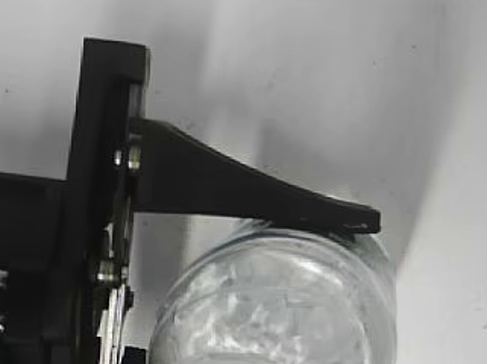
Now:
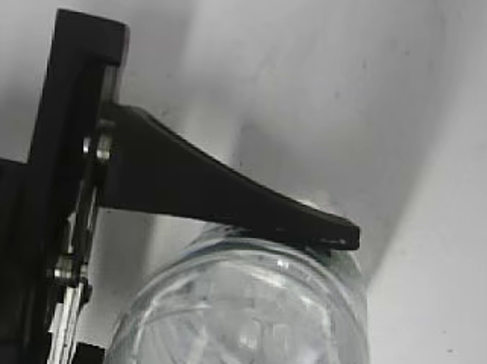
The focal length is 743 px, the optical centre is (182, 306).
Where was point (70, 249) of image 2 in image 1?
[111, 254]
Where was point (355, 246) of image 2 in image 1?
[377, 229]
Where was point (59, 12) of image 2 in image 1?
[86, 41]
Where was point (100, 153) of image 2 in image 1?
[131, 164]
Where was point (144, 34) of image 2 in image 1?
[165, 57]
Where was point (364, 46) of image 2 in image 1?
[373, 45]
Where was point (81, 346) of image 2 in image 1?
[128, 349]
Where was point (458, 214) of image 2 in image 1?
[478, 196]
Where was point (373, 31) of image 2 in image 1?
[380, 30]
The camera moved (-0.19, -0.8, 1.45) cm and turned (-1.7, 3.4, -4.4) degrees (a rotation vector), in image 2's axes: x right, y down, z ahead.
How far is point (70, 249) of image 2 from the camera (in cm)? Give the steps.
In image 1: (111, 254)
Lens distortion: small
Corrected for the turn = (111, 254) rotated by (1.7, -3.4, 4.4) degrees = (71, 224)
Parallax in y = 224 − 249 = -25 px
Pixels from centre = 224 − 306 = -82 px
Depth = (focal length × move down − pixels from centre × move ahead) / parallax = (743 × (-0.8) − (-82) × 1.45) / (-25) = (-594.4 − (-118.9)) / (-25) = -475.5 / (-25) = 19.0 cm
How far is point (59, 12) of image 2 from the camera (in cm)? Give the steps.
In image 1: (86, 41)
Lens distortion: small
Corrected for the turn = (86, 41) rotated by (1.7, -3.4, 4.4) degrees = (61, 5)
Parallax in y = 5 − 12 = -7 px, too small to triangulate
Depth ≈ 18.9 cm
